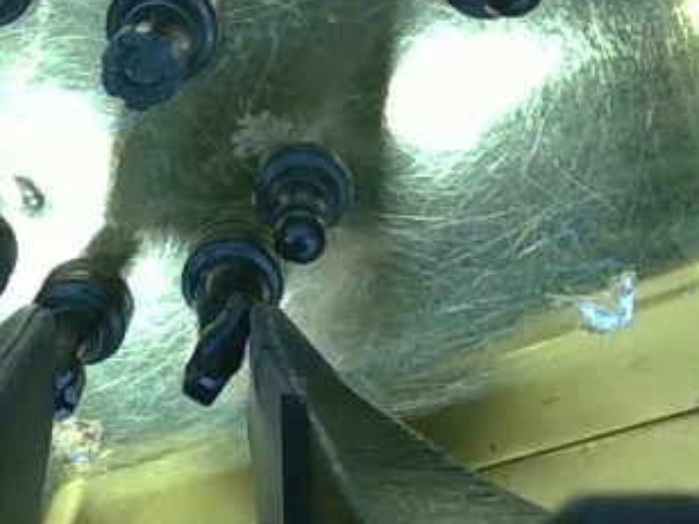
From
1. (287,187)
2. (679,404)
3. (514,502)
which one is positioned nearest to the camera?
(514,502)

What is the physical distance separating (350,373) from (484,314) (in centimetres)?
2.6

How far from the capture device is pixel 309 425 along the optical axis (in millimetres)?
96

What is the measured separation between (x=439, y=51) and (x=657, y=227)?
0.047 meters

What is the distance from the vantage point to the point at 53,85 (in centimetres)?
15.4

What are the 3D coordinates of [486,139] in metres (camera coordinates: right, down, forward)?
(0.021, -0.020, 0.162)

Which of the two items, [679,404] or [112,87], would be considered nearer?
[112,87]

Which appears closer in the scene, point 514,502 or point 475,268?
point 514,502

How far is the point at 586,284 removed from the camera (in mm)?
174

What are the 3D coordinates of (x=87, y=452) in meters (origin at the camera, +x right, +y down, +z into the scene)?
(-0.051, 0.037, 0.188)

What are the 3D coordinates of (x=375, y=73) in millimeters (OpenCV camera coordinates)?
(4, -30, 156)

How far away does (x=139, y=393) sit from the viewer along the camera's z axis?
0.182m

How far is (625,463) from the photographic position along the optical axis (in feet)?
0.598

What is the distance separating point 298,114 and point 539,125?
0.038 m

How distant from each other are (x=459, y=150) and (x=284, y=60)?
0.032 m

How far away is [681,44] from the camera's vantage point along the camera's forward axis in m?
0.156

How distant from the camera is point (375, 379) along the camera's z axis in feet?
0.598

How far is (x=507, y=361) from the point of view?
181 mm

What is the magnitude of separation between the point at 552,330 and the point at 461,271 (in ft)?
0.065

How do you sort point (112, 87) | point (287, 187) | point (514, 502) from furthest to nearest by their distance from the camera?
point (287, 187) > point (112, 87) > point (514, 502)

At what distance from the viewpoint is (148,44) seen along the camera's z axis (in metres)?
0.127

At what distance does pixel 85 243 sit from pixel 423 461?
9.6 cm

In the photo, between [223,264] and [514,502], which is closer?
[514,502]
